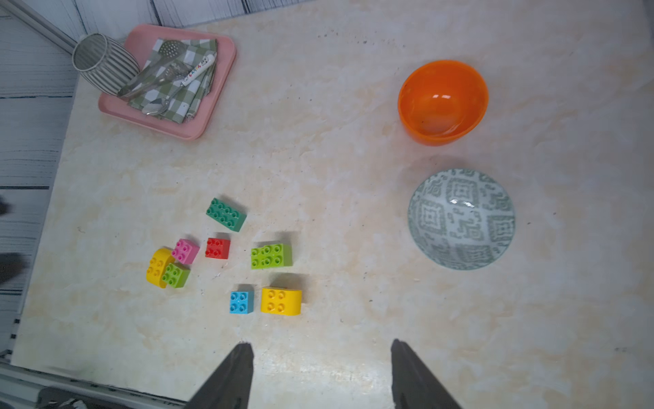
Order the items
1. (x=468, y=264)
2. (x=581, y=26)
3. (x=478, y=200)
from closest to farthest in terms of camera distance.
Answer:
(x=468, y=264) < (x=478, y=200) < (x=581, y=26)

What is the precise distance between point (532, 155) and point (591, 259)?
13.6cm

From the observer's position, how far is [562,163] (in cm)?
30.1

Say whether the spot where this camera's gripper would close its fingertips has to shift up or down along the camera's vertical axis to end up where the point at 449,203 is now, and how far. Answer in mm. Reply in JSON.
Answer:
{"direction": "up", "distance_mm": 67}

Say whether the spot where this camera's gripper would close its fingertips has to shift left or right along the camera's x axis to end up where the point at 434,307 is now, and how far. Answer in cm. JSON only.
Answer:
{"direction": "right", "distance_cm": 15.1}

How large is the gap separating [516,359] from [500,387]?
38mm

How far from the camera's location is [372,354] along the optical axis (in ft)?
1.050

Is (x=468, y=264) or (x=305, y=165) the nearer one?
(x=468, y=264)

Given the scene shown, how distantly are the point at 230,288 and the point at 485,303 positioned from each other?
1.237 feet

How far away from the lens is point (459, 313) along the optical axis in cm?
30.3

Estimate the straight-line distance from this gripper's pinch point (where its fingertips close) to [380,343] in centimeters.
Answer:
26.4

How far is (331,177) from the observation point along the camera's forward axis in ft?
1.223

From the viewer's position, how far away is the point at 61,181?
522mm

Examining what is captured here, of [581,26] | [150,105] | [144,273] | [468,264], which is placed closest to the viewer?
[468,264]

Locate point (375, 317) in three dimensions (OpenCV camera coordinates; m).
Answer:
(0.074, 0.133, 0.327)

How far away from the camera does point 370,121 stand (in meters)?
0.372

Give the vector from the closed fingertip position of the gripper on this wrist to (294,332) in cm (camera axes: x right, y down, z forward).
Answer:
(-4.5, 11.4, 25.6)

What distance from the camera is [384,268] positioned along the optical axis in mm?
334

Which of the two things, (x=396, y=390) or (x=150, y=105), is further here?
(x=150, y=105)

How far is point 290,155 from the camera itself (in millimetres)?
397

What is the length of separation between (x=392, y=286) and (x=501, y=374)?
0.158m

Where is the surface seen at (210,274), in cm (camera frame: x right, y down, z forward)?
(-19.5, 9.3, 39.8)

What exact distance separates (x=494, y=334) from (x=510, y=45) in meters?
0.384

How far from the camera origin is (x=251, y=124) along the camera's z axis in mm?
425

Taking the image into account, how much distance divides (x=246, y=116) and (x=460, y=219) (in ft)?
1.287

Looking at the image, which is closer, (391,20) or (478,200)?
(478,200)

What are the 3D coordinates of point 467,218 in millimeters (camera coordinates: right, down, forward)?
(192, 2, 304)
